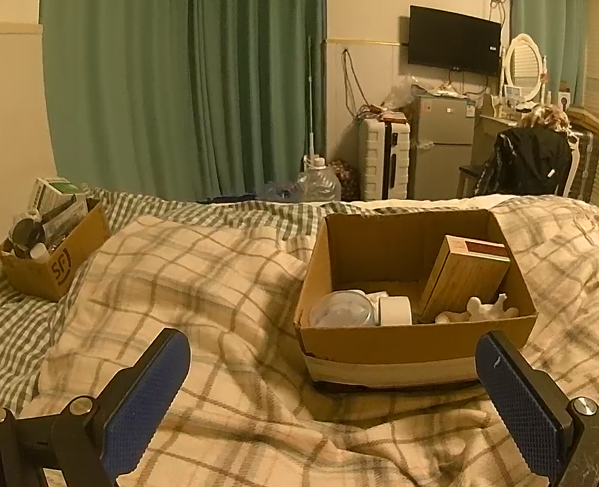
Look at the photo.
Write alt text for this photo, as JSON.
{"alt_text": "Two open boxes of assorted items on a bed with plaid bedding, seen between two gripper fingers, with green curtains and a wall-mounted TV behind."}
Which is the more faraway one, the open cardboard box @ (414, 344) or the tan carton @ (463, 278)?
tan carton
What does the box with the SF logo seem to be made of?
Brown cardboard
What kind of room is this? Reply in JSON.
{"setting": "bedroom"}
